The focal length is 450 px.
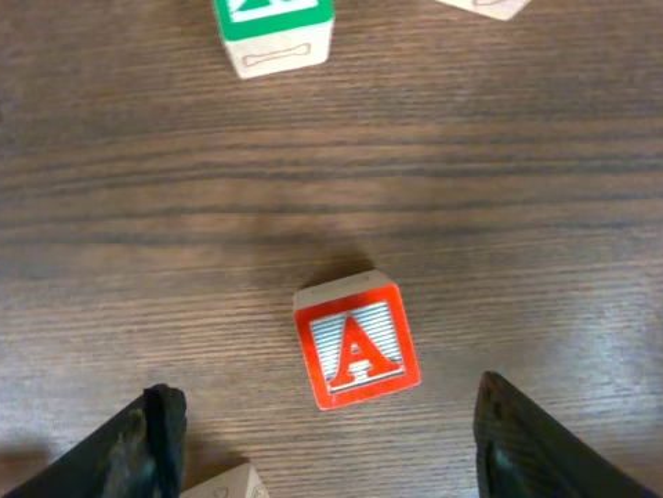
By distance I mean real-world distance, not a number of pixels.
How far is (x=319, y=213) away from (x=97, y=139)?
8.0cm

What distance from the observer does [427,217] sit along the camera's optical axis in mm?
156

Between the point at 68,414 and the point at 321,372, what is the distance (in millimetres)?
96

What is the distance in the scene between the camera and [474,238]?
0.516 ft

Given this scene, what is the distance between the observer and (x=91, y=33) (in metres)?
0.148

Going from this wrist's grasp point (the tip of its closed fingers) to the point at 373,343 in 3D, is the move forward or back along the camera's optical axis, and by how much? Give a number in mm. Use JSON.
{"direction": "forward", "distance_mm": 30}

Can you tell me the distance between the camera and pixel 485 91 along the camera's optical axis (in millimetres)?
155

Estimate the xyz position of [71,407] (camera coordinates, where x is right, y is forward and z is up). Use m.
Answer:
(-0.091, 0.152, -0.055)

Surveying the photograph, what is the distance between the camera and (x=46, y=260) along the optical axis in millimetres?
150

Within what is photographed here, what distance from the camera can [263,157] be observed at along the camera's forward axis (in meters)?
0.152

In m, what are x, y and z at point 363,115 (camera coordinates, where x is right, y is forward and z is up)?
(0.011, 0.153, 0.045)

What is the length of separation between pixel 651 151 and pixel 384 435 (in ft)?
0.447

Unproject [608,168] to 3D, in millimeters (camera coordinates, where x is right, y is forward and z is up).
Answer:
(96, 159, 28)

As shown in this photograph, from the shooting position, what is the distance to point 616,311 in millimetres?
162

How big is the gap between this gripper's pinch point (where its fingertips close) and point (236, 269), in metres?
0.070

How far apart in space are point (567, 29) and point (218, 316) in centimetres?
15.5

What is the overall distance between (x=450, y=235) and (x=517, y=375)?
0.181ft

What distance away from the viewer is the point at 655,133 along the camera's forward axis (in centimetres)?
15.9

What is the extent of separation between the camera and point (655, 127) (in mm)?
159

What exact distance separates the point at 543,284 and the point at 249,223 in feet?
0.344

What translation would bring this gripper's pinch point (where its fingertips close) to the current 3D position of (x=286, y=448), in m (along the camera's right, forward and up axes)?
(-0.011, 0.063, -0.037)

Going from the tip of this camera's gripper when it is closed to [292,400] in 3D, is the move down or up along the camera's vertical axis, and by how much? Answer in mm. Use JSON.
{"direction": "down", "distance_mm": 19}
